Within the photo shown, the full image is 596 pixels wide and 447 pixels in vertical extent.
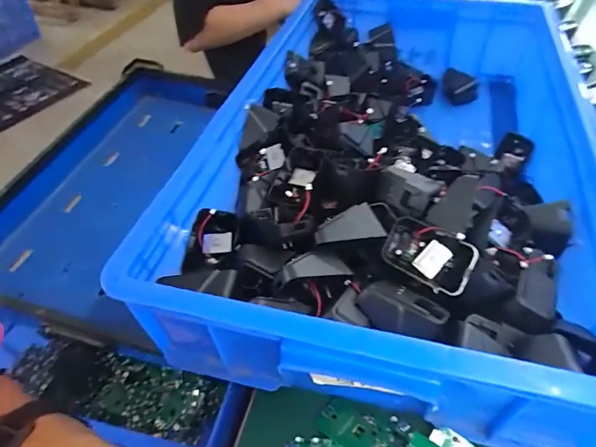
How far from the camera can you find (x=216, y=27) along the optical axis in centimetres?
101.3

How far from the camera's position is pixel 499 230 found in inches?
14.22

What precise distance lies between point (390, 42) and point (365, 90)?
123mm

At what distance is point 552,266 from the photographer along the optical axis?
0.345m

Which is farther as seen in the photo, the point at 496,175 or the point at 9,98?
the point at 9,98

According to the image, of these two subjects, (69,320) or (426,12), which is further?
(426,12)

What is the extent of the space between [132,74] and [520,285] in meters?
0.949

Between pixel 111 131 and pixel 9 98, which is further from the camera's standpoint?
pixel 9 98

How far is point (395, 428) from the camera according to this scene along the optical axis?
354mm

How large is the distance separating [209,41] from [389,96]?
58.2cm

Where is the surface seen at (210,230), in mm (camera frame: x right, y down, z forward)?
(-84, 6, 401)

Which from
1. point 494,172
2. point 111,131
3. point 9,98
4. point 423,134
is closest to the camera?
point 494,172

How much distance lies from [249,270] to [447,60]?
0.621 m

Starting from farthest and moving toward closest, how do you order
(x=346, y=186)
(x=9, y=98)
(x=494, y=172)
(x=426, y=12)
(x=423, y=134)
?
(x=9, y=98) → (x=426, y=12) → (x=423, y=134) → (x=494, y=172) → (x=346, y=186)

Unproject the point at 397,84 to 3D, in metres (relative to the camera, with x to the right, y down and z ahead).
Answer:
(0.169, -0.236, 0.674)

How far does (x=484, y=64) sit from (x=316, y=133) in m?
0.418

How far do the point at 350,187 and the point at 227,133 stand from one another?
5.82 inches

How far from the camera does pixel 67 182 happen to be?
84.7 centimetres

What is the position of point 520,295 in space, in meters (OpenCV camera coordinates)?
(0.184, 0.059, 0.327)

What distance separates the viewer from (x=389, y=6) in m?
0.707

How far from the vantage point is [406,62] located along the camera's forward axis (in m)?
0.732

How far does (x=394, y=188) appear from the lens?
407 mm

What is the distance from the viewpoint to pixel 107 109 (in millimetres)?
965
